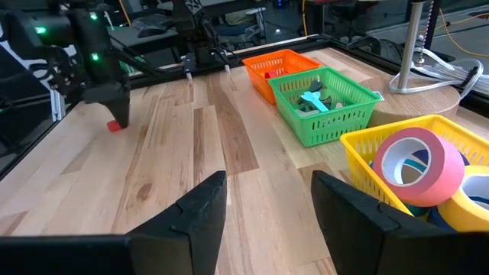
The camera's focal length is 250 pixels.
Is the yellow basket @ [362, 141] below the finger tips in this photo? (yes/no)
No
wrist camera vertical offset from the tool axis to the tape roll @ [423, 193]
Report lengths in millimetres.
Down 46 mm
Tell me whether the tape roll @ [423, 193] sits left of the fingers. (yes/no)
No
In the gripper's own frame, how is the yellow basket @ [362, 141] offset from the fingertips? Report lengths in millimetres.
Right 109 mm; down 41 mm; forward 149 mm
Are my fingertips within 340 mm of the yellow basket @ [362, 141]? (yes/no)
Yes
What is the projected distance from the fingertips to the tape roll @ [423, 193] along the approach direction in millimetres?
Roughly 59 mm
